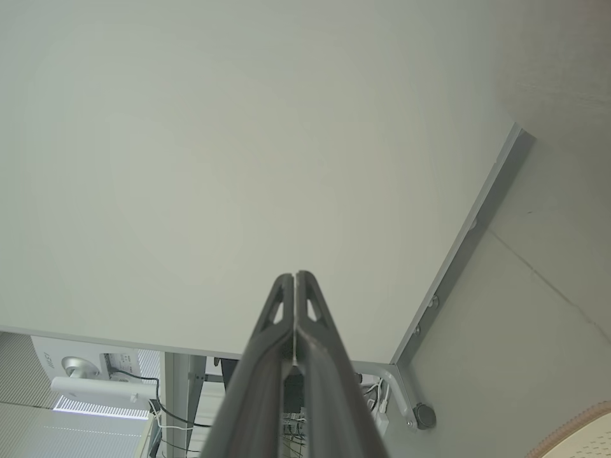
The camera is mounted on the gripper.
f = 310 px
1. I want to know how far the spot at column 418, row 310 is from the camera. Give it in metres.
0.854 metres.
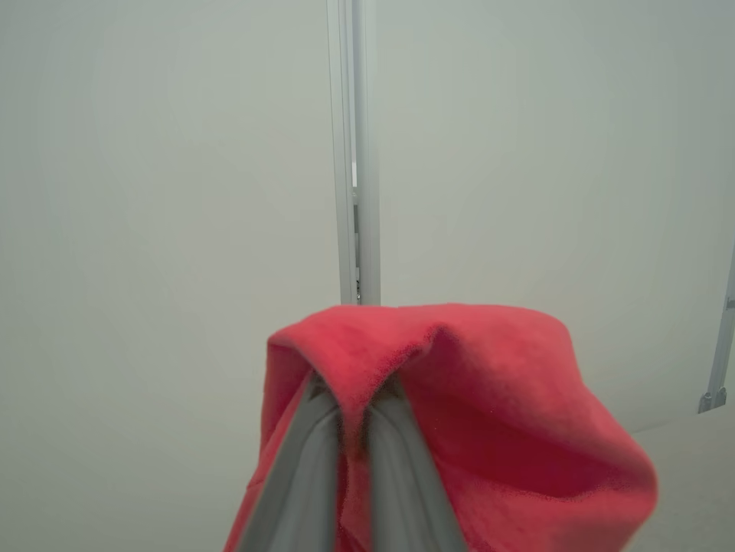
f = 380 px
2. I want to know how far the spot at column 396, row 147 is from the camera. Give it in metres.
0.642 metres.
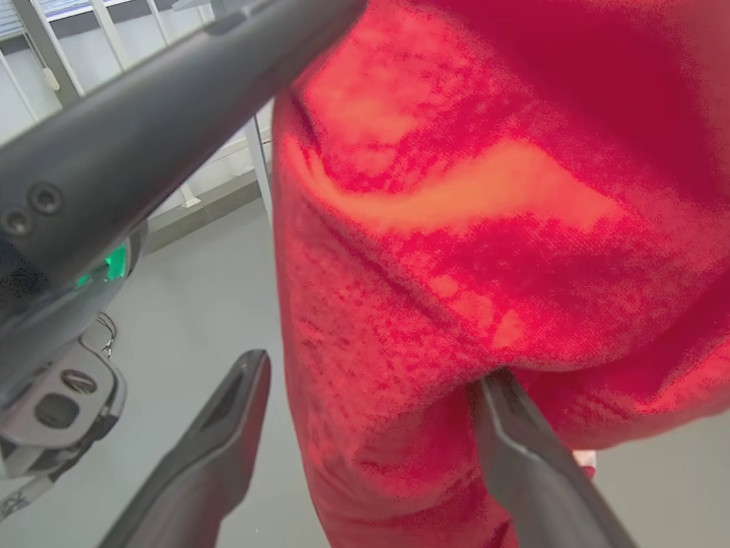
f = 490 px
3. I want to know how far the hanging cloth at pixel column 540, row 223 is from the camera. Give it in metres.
0.083 metres.
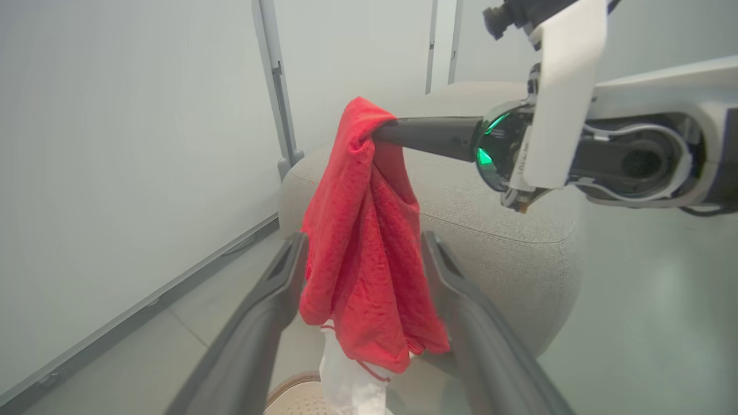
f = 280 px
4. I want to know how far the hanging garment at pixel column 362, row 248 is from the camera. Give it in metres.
0.212 metres.
